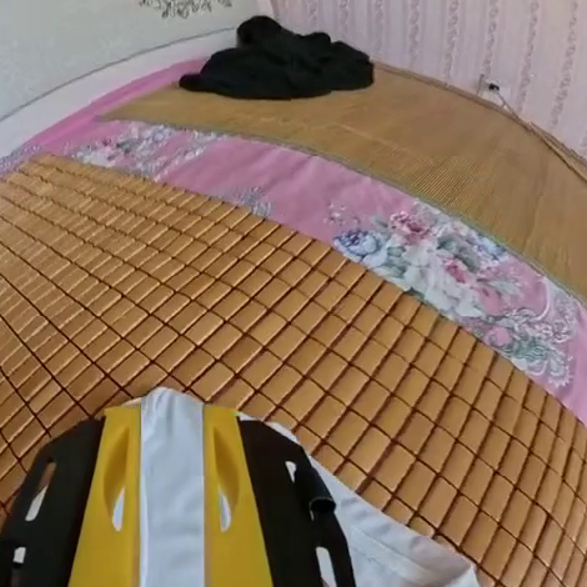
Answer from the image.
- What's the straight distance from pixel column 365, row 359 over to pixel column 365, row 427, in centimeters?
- 6.8 cm
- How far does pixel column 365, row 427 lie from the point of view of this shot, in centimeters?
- 28.2 cm
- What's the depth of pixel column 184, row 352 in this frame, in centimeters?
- 31.4 cm
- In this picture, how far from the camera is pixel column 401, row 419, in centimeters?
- 29.2 cm
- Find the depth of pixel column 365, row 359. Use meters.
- 0.330 m
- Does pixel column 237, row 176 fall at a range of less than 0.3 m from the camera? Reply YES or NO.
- NO
